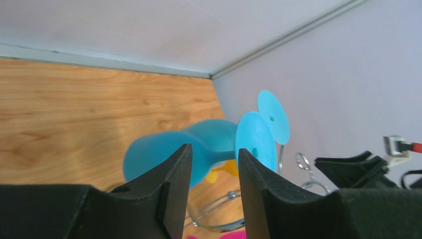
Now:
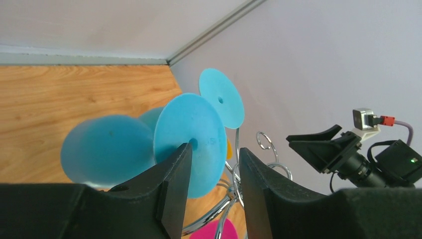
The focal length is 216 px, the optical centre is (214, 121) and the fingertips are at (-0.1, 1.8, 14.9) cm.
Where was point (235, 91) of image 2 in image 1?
[283, 112]
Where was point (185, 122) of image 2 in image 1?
[249, 135]
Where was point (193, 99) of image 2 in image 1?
[255, 115]
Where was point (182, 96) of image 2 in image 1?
[249, 113]
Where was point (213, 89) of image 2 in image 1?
[267, 108]
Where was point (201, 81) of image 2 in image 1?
[259, 101]
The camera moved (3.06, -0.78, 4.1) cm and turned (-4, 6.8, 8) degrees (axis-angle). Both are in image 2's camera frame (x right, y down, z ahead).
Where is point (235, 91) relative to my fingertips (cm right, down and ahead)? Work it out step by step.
In image 1: (283, 112)
Lens distortion: small
Without the rotation = (283, 112) rotated by (4, -6.8, -8) degrees = (253, 90)
Disparity in x = 253 - 235 = 18 px
Pixels from centre = 253 - 214 = 39 px
Depth = (focal length · move right - pixels from centre · move ahead) / disparity = (216 · 3.06 - 39 · 4.1) / 18 = (660.96 - 159.9) / 18 = 501.06 / 18 = 27.8 cm
Right of the camera = (x - centre x) · depth / focal length = (235 - 214) · 27.8 / 216 = 2.7 cm
Down from the camera = (y - centre y) · depth / focal length = (91 - 121) · 27.8 / 216 = -3.9 cm
From the fingertips = (right, down, depth) - fingertips = (2.7, -3.9, 27.8) - (-0.1, 1.8, 14.9) = (2.8, -5.7, 12.9) cm
Would closing now pinch that exact spot? no
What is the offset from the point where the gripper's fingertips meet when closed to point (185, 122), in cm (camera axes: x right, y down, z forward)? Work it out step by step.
In image 1: (249, 135)
Lens distortion: small
Without the rotation = (249, 135) rotated by (4, -6.8, -8) degrees = (224, 117)
Disparity in x = 224 - 185 = 39 px
Pixels from centre = 224 - 214 = 10 px
Depth = (focal length · move right - pixels from centre · move ahead) / disparity = (216 · 3.06 - 10 · 4.1) / 39 = (660.96 - 41) / 39 = 619.96 / 39 = 15.9 cm
Right of the camera = (x - centre x) · depth / focal length = (185 - 214) · 15.9 / 216 = -2.1 cm
Down from the camera = (y - centre y) · depth / focal length = (122 - 121) · 15.9 / 216 = 0.1 cm
From the fingertips = (right, down, depth) - fingertips = (-2.1, 0.1, 15.9) - (-0.1, 1.8, 14.9) = (-2.0, -1.7, 1.0) cm
Would closing now pinch that exact spot? no
